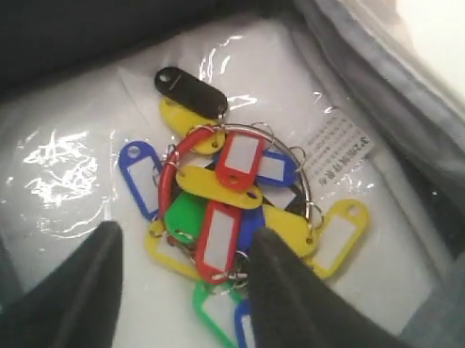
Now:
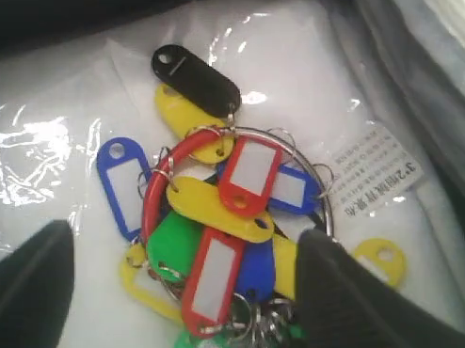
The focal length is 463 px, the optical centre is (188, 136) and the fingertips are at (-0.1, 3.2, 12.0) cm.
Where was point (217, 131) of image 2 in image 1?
[211, 128]
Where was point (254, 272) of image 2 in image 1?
[250, 232]
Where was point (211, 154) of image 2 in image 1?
[208, 147]
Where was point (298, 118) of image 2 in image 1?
[275, 112]
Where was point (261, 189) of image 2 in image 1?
[249, 169]
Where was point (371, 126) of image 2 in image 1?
[330, 113]
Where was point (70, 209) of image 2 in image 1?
[101, 200]
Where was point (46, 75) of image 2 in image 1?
[72, 100]
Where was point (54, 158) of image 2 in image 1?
[85, 162]
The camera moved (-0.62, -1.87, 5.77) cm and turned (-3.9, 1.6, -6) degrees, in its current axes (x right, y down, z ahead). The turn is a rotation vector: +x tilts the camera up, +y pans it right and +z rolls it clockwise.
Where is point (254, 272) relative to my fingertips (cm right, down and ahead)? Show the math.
Match in image 1: (250, 232)
Lens distortion: small
Corrected for the turn = (250, 232) rotated by (3.9, -1.6, 6) degrees = (228, 205)
Shift in y = 205 - 272 = -67 px
Pixels from centre = 205 - 136 = 69 px
Depth = (focal length * move down - pixels from centre * move ahead) / shift = (463 * (-1.87) - 69 * 5.77) / (-67) = (-865.81 - 398.13) / (-67) = -1263.94 / (-67) = 18.9 cm
Right of the camera = (x - centre x) * depth / focal length = (254 - 188) * 18.9 / 463 = 2.7 cm
Down from the camera = (y - centre y) * depth / focal length = (272 - 136) * 18.9 / 463 = 5.6 cm
Offset = (right, down, depth) - fingertips = (2.7, 5.6, 18.9) - (-0.1, 3.2, 12.0) = (2.8, 2.4, 6.9) cm
If I closed now, would that point be between the fingertips? no
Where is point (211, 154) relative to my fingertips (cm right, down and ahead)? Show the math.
Match in image 1: (208, 147)
Lens distortion: small
Corrected for the turn = (208, 147) rotated by (3.9, -1.6, 6) degrees = (195, 117)
Shift in y = 117 - 154 = -37 px
Pixels from centre = 117 - 136 = -19 px
Depth = (focal length * move down - pixels from centre * move ahead) / shift = (463 * (-1.87) - (-19) * 5.77) / (-37) = (-865.81 - (-109.63)) / (-37) = -756.18 / (-37) = 20.4 cm
Right of the camera = (x - centre x) * depth / focal length = (211 - 188) * 20.4 / 463 = 1.0 cm
Down from the camera = (y - centre y) * depth / focal length = (154 - 136) * 20.4 / 463 = 0.8 cm
Offset = (right, down, depth) - fingertips = (1.0, 0.8, 20.4) - (-0.1, 3.2, 12.0) = (1.1, -2.4, 8.4) cm
If I closed now, would that point be between the fingertips? no
